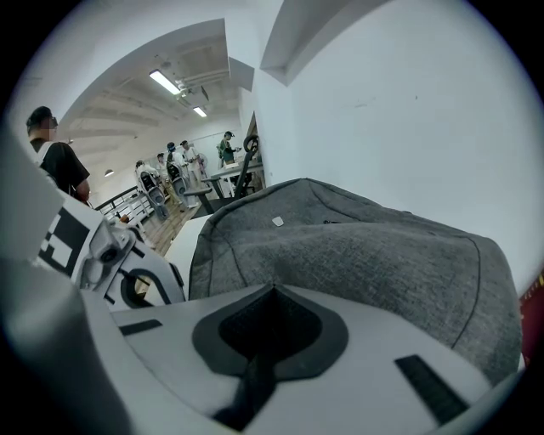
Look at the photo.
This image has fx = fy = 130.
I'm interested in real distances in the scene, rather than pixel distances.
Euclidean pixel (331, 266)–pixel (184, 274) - 9.7 inches
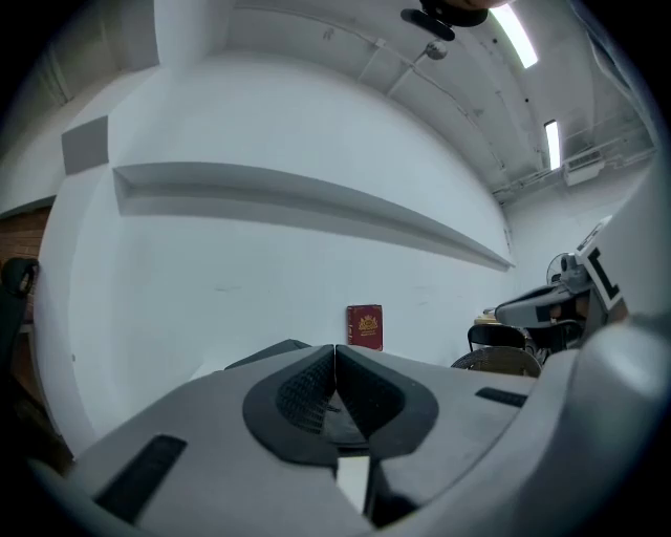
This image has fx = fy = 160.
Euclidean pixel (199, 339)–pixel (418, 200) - 49.5 inches
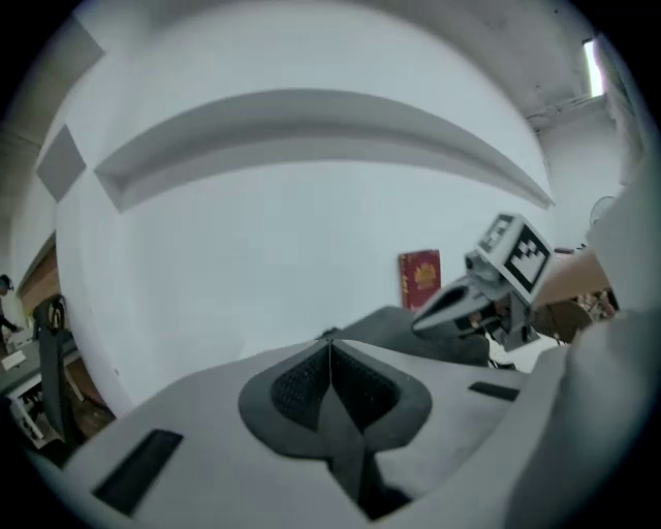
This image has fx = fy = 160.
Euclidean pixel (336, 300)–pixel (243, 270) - 12.5 inches
